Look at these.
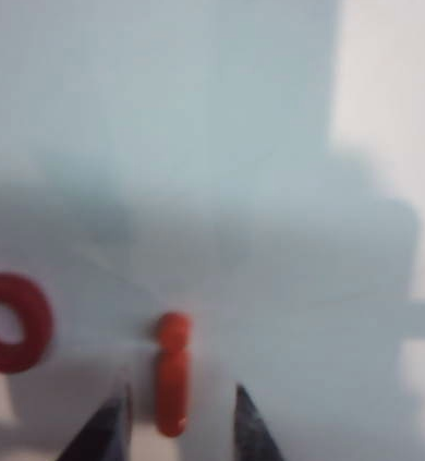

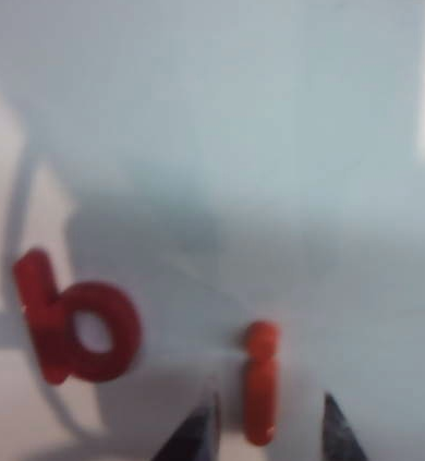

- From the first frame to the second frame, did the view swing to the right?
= no
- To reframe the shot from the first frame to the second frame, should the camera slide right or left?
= left
